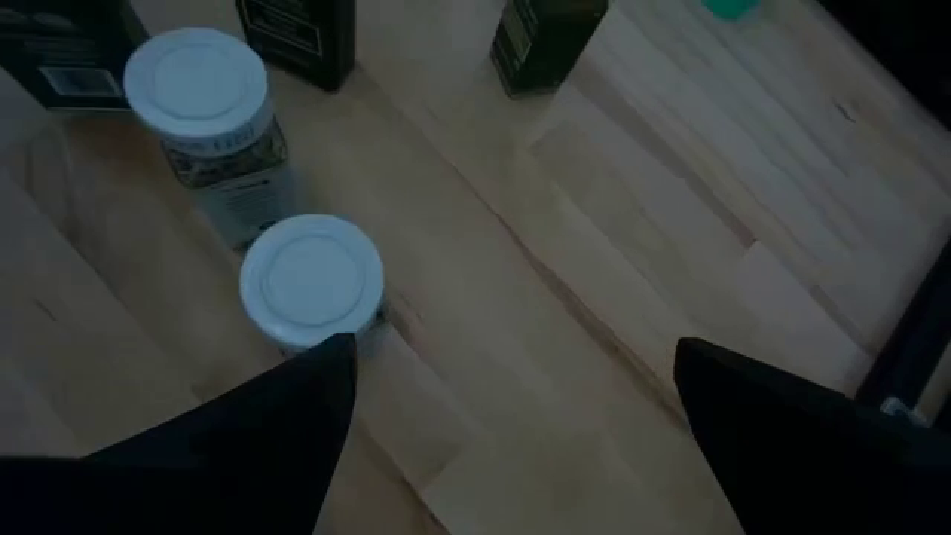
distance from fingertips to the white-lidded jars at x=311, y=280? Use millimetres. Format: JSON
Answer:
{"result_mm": 80}
